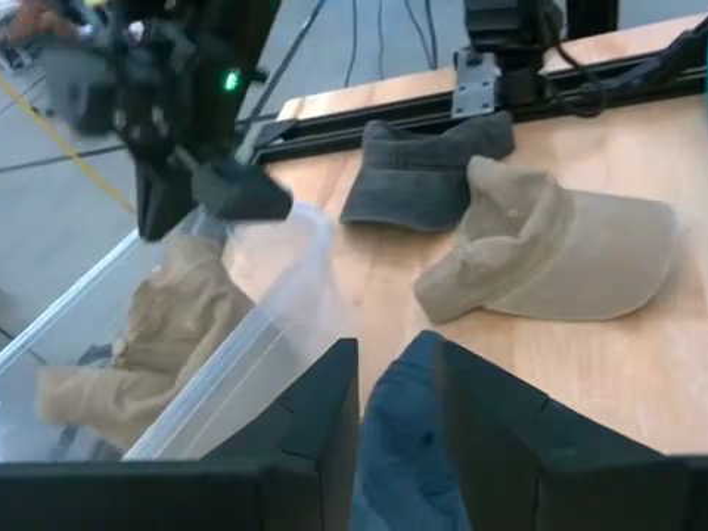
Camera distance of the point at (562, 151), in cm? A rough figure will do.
That's 53 centimetres.
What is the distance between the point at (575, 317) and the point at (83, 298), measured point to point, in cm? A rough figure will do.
Roughly 40 centimetres.
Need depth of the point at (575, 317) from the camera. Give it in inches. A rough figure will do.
Estimated at 15 inches.
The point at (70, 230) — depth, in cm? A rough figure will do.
Roughly 264 centimetres from the viewpoint.
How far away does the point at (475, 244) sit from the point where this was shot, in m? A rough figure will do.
It's roughly 0.40 metres from the lens.
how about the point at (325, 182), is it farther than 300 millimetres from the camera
yes
